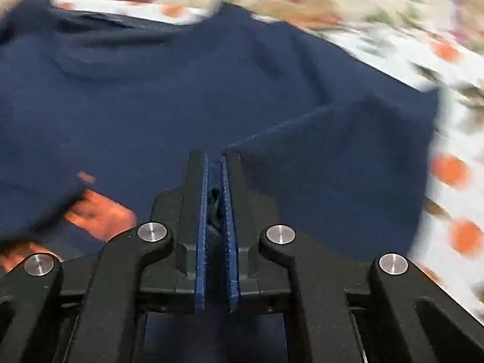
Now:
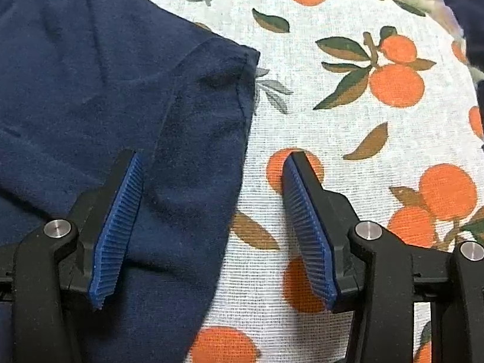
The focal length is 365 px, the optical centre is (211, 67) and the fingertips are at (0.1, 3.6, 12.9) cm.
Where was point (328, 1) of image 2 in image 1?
[459, 58]
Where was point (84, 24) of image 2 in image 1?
[301, 67]
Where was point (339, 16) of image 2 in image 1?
[468, 69]
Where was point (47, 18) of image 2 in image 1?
[264, 59]
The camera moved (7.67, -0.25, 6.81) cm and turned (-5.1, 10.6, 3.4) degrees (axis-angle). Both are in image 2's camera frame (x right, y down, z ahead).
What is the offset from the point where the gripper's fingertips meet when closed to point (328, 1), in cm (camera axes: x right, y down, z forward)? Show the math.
In image 1: (459, 58)
Lens distortion: too large to triangulate
Depth ~ 18.9 cm
Right of the camera ~ 6.3 cm
Down from the camera ~ -3.6 cm
Offset = (right, down, depth) - fingertips = (6.3, -3.6, 18.9) - (0.1, 3.6, 12.9) = (6.2, -7.2, 6.0) cm
If I closed now, would that point be between the fingertips? no
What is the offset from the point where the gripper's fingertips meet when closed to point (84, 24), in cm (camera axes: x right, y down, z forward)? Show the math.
In image 1: (301, 67)
Lens distortion: small
With the camera's turn undone = (301, 67) rotated by (5.1, -10.6, -3.4) degrees = (231, 32)
Disparity in x = 231 - 84 = 147 px
Pixels from centre = 231 - 211 = 20 px
Depth = (focal length * move right - pixels from centre * move ahead) / disparity = (365 * 7.67 - 20 * 6.81) / 147 = (2799.55 - 136.2) / 147 = 2663.35 / 147 = 18.1 cm
Right of the camera ~ -6.6 cm
Down from the camera ~ -2.3 cm
Offset = (right, down, depth) - fingertips = (-6.6, -2.3, 18.1) - (0.1, 3.6, 12.9) = (-6.7, -5.9, 5.2) cm
If I closed now, would that point be between the fingertips? no
